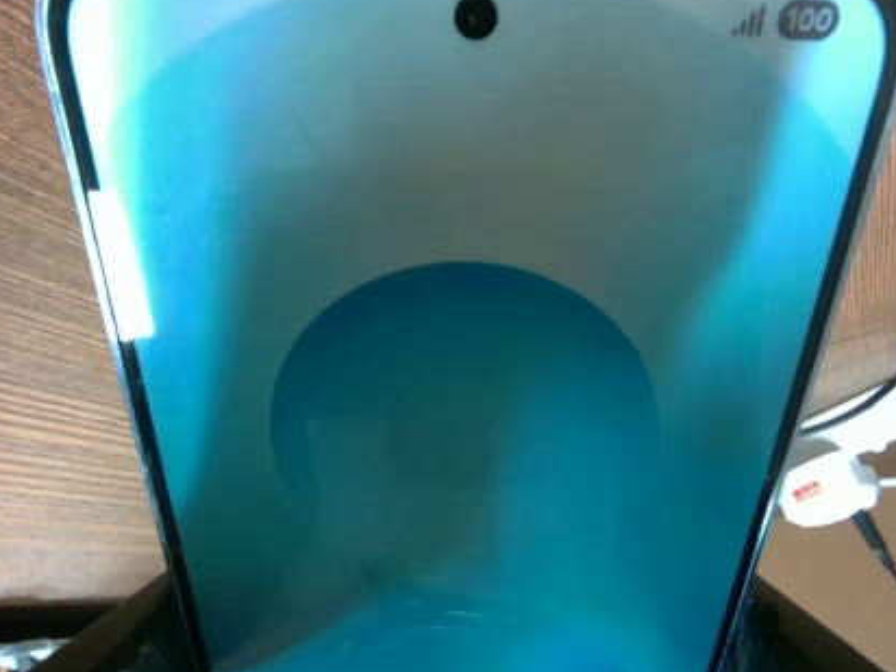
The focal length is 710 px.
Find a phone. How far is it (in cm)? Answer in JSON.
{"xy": [473, 192], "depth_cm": 6.1}
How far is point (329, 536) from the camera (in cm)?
7.7
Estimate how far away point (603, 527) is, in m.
0.077
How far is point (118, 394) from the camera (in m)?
0.203
